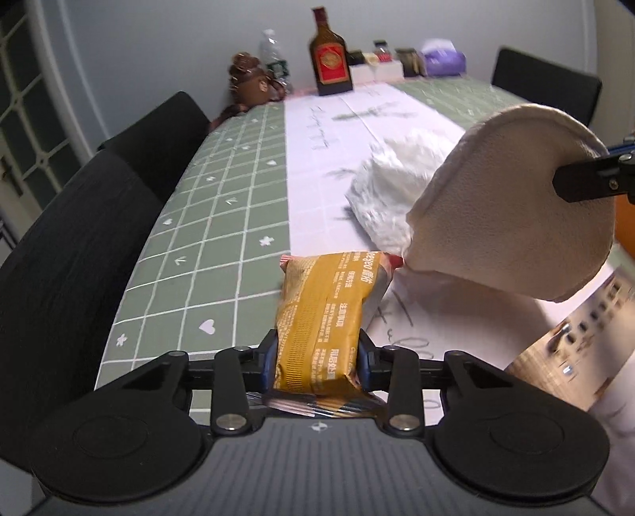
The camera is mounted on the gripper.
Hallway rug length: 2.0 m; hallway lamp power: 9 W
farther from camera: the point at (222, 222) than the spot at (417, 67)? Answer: No
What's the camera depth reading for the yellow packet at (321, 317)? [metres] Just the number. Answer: 0.14
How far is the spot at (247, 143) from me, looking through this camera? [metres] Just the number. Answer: 0.52
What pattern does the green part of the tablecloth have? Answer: White grid lines with small hearts and stars
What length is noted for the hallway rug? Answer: The hallway rug is noted as 2.0 m long.
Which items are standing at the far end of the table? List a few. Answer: Dark liquor bottle, clear plastic bottle, brown teapot-like ornament, small jars, purple tissue pack
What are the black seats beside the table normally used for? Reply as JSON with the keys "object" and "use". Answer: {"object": "chair", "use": "sitting on"}
